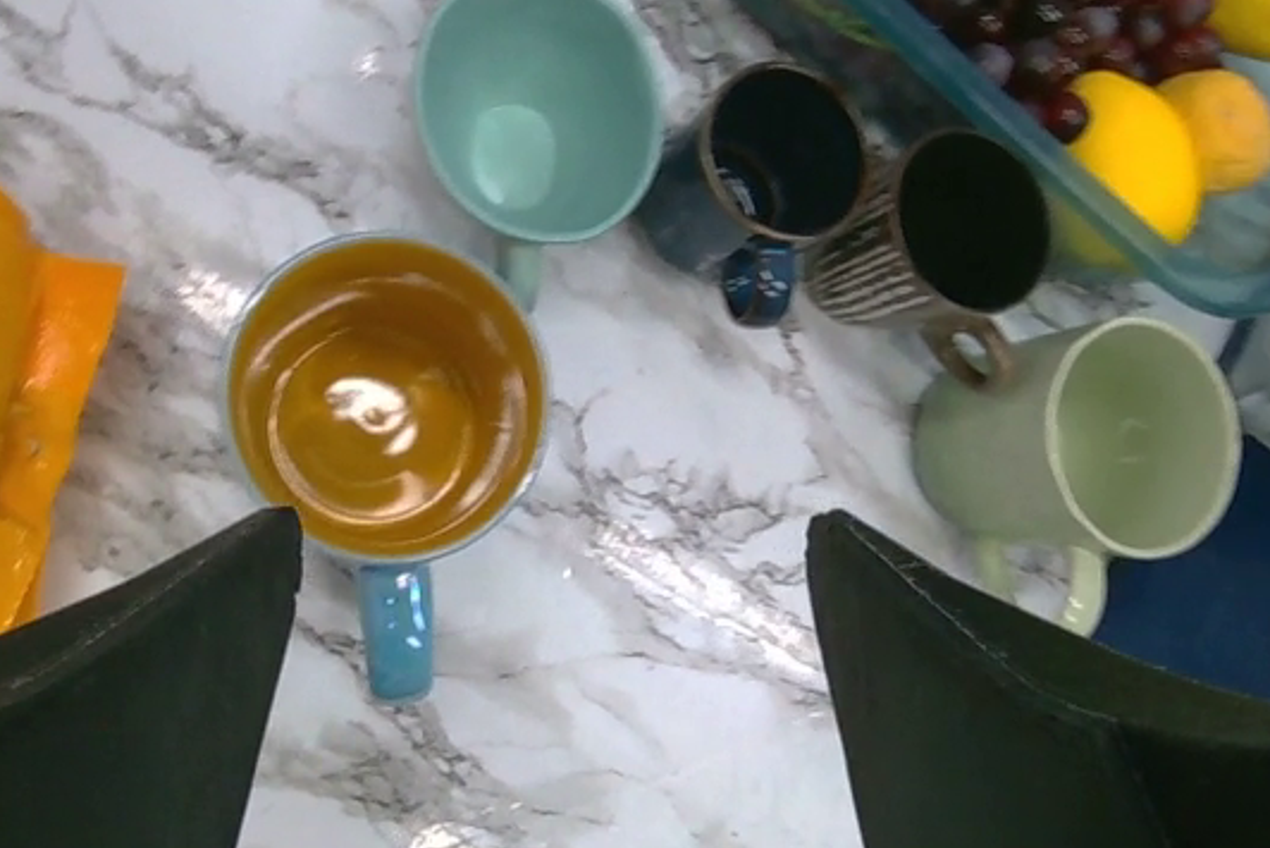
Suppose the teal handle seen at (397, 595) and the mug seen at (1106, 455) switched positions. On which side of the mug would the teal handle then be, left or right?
right
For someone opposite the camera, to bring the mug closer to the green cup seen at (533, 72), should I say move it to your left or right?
right
